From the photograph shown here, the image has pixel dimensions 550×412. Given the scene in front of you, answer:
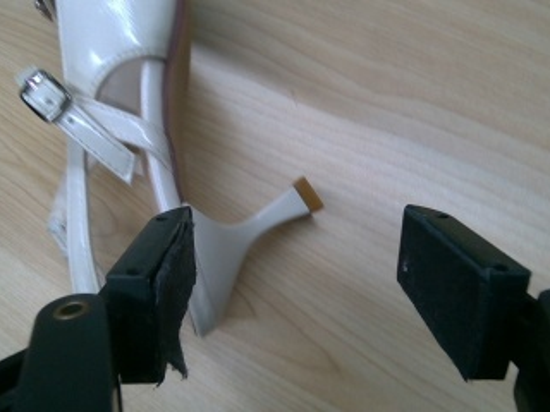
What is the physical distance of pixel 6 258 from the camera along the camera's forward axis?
0.18 meters

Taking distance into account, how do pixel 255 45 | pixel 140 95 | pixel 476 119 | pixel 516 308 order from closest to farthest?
pixel 516 308 → pixel 140 95 → pixel 476 119 → pixel 255 45

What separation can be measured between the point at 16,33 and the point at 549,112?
0.29m

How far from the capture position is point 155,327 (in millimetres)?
69

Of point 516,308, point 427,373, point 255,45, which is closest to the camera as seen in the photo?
point 516,308

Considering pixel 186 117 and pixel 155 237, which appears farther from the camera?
pixel 186 117

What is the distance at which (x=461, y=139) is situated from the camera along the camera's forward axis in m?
0.18

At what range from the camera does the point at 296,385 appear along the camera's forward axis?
0.501 feet

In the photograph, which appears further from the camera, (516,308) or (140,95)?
(140,95)

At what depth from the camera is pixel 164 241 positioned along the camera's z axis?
0.264 ft

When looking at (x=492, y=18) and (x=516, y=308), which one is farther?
(x=492, y=18)

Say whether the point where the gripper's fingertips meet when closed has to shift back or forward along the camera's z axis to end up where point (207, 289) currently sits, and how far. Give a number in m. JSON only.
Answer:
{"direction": "forward", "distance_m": 0.021}

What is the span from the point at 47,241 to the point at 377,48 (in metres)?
0.19

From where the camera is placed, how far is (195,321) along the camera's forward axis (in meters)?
0.13

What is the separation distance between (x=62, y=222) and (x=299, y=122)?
0.12 metres

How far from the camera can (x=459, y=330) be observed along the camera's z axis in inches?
2.99

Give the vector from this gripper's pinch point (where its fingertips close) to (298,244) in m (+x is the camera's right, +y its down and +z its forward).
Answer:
(0.004, 0.011, 0.056)

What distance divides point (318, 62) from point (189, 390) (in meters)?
0.17

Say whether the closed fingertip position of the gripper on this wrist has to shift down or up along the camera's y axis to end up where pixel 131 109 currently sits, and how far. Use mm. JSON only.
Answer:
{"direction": "up", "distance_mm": 41}

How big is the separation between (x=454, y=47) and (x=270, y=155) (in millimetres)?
110

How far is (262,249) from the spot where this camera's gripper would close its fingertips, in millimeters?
59

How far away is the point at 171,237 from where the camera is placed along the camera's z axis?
8.3 centimetres

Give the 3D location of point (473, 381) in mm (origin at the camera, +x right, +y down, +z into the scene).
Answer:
(78, 70, 149)

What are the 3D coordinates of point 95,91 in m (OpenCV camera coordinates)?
(-0.061, -0.039, 0.125)

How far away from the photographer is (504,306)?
0.07 m

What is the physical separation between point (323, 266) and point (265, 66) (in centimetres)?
10.9

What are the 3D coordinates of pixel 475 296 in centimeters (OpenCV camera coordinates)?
(3.7, 1.7, 7.1)
